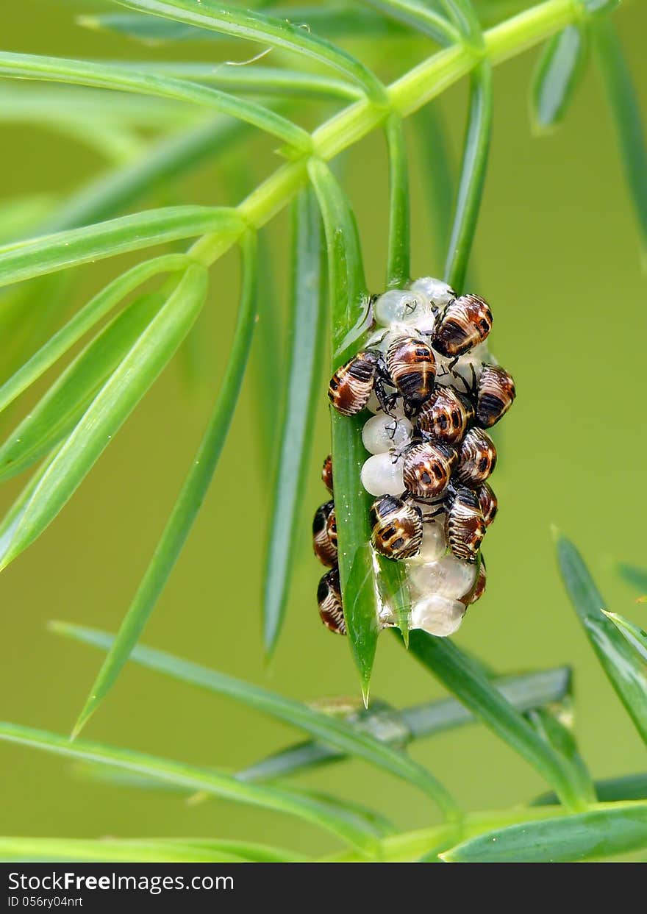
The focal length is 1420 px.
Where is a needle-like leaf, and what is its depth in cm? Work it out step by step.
Pixel: (349, 427)
Endpoints: (323, 164), (367, 698)
Size in the image = sqrt((367 - 323)**2 + (698 - 164)**2) = 536 px
Actual size ~ 1.2 cm
Depth = focal length * actual size / size in the image = 1420 * 1.2 / 536 = 3.2 cm
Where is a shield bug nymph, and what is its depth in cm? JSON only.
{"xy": [411, 369], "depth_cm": 3.0}
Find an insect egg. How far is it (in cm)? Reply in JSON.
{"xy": [444, 578], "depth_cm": 3.1}
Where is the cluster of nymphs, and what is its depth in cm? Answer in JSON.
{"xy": [422, 450], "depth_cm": 2.9}
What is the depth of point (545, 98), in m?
0.04
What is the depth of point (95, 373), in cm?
3.2
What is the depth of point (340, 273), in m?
0.03
